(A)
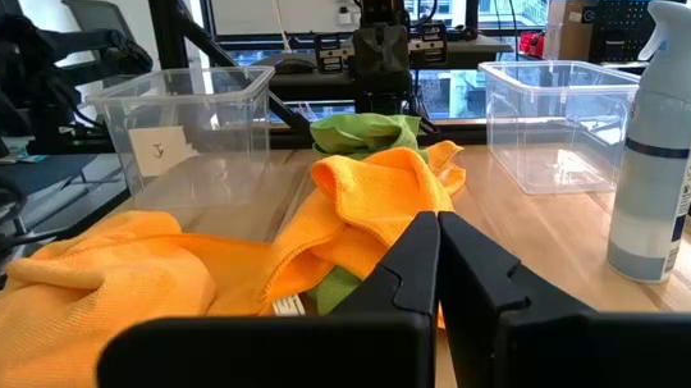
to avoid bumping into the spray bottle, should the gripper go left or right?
left

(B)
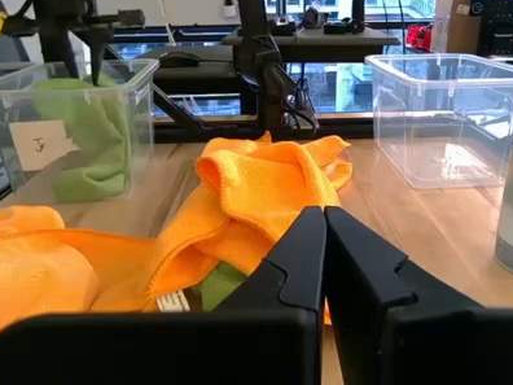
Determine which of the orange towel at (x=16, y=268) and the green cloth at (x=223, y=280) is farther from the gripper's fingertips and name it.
orange towel

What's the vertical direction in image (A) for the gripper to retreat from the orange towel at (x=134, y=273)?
up

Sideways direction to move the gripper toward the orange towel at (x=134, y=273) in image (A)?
left

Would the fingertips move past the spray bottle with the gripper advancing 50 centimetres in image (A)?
yes

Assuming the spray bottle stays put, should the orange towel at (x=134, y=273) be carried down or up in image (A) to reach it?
up

